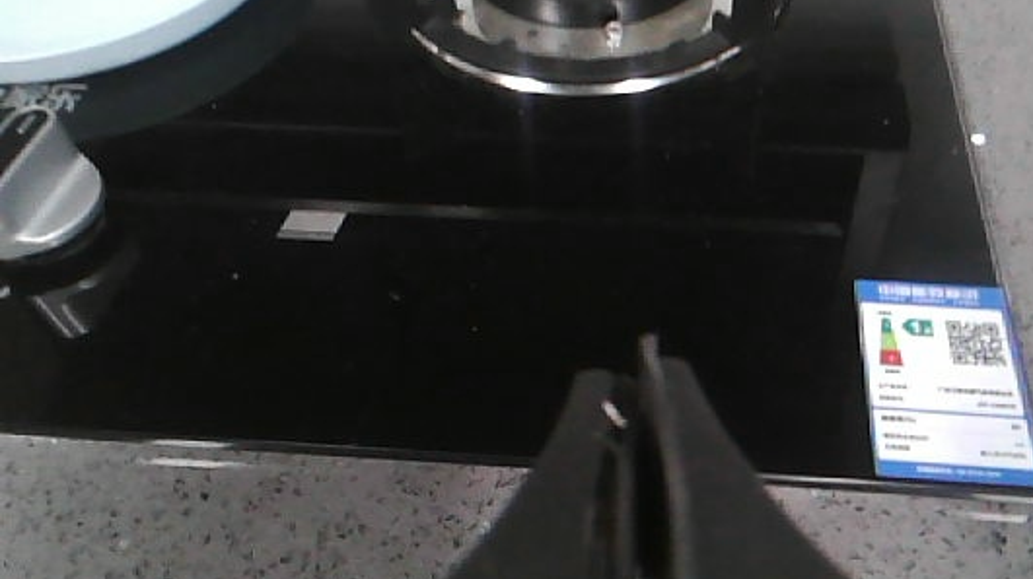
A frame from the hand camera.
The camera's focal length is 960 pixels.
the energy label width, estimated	5 centimeters
